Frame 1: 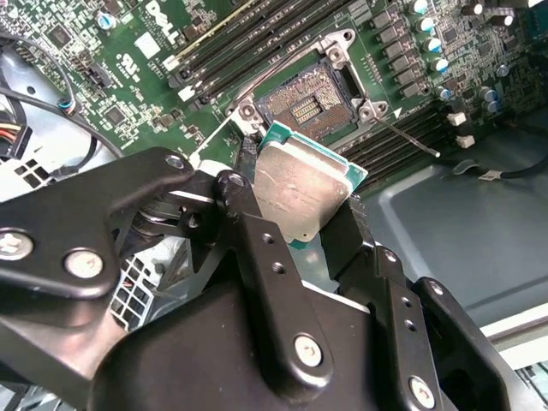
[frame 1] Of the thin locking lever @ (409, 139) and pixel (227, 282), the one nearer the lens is pixel (227, 282).
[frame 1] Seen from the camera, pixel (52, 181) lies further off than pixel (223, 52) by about 5.6 cm.
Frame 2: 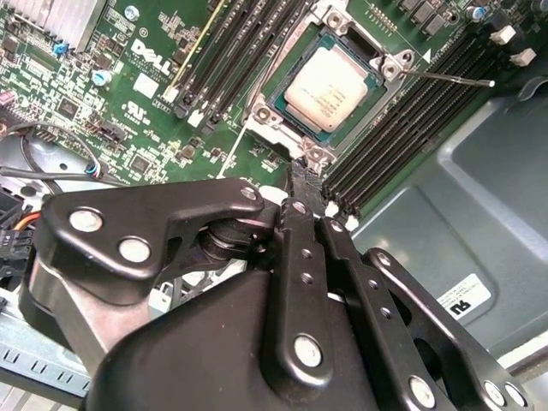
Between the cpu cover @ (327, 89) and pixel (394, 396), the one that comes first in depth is pixel (394, 396).
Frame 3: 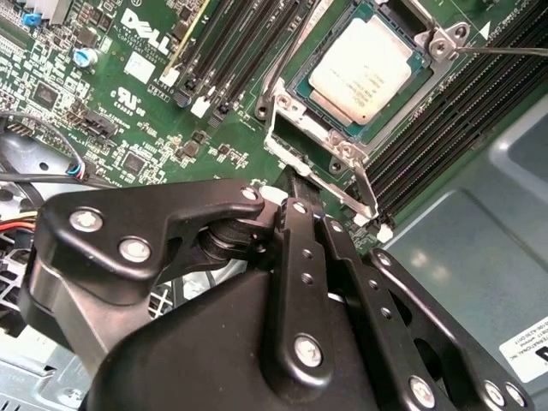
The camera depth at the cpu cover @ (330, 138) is 19.4 cm.
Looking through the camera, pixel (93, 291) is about 6.7 cm away.
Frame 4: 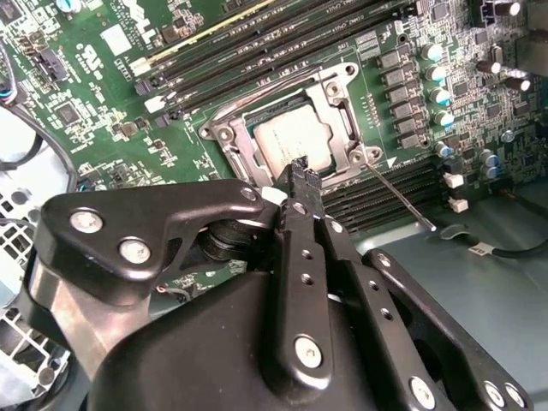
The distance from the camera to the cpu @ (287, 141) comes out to 20.9 cm.
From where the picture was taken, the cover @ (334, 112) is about 20.0 cm away.
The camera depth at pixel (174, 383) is 5.4 cm.
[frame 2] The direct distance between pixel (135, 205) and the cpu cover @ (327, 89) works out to 16.5 cm.
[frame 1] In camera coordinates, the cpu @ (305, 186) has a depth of 14.3 cm.
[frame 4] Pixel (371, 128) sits 21.2 cm from the camera.
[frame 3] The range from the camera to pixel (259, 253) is 11.5 cm.
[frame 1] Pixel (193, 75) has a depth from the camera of 22.8 cm.
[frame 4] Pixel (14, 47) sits 19.0 cm from the camera.
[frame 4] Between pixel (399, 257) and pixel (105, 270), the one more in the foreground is pixel (105, 270).
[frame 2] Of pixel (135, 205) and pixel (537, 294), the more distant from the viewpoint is pixel (537, 294).
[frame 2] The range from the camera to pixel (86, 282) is 6.6 cm.
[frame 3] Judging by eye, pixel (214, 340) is 6.4 cm from the camera.
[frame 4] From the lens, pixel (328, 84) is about 19.3 cm away.
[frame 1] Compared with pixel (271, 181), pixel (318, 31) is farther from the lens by 7.8 cm.
